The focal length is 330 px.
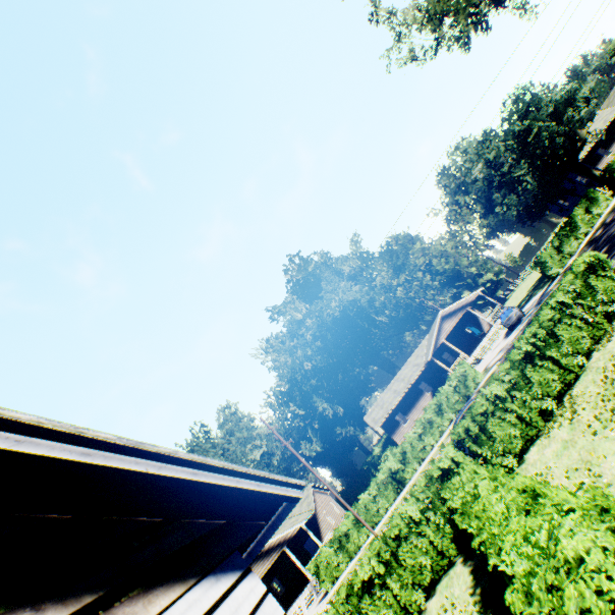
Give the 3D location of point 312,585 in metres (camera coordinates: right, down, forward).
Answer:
(0.42, 24.33, 28.88)

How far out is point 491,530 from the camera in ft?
16.6

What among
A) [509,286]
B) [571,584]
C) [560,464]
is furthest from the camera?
[509,286]

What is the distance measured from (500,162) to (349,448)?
46.9m

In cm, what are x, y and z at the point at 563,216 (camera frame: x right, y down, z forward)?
(3942, -1402, 5009)

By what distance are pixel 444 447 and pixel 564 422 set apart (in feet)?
12.9

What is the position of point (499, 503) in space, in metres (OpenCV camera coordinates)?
(3.19, 3.25, 5.48)

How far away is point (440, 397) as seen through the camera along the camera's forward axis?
1082 inches

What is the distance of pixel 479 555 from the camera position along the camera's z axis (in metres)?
9.44

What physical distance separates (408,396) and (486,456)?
106ft

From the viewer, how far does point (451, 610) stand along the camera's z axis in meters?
8.77

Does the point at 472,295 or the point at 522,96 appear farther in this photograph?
the point at 472,295

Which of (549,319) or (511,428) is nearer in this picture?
(511,428)

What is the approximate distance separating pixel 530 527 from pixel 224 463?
399cm

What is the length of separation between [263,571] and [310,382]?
28.9 meters

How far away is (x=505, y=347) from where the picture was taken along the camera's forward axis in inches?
1120

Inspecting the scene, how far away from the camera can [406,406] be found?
41869 millimetres

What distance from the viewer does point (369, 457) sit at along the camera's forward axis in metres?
54.3

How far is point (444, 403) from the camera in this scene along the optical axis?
89.6ft

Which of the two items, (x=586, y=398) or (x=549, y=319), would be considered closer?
(x=586, y=398)

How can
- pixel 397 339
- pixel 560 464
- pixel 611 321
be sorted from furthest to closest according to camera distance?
pixel 397 339, pixel 611 321, pixel 560 464

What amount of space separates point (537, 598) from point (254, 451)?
240 feet

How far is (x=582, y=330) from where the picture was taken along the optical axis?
1175 centimetres
